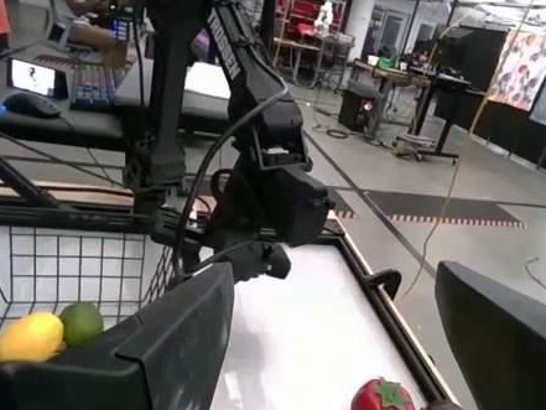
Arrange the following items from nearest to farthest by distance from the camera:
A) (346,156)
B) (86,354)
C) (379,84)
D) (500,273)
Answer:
(86,354) → (500,273) → (346,156) → (379,84)

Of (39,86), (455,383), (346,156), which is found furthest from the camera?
(346,156)

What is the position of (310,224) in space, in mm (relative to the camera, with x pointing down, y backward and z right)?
(22, -446, 42)

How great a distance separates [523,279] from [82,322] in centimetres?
281.2

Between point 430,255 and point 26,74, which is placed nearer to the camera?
point 26,74

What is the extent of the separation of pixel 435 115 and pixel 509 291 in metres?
5.661

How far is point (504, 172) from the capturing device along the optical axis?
15.644 ft

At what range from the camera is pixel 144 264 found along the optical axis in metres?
0.644

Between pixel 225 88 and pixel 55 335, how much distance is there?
887 mm

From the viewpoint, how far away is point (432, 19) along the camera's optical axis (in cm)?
505.8

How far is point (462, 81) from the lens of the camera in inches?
164.89

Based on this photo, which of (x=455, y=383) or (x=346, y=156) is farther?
(x=346, y=156)

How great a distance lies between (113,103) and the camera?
1.062 meters

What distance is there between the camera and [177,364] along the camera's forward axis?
0.233ft

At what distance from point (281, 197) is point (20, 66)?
978 mm

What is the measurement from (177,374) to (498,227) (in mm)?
3702

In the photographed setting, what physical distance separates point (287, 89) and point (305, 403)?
370mm

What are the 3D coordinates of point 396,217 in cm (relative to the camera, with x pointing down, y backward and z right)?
(9.5, -302.3, 95.2)

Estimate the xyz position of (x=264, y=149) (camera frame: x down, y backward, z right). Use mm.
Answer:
(-62, -453, -9)

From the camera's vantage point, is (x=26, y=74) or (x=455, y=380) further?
(x=455, y=380)

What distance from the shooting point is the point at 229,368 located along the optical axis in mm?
491

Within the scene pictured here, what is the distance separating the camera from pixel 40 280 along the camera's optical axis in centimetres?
57.0

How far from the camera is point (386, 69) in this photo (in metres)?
4.898
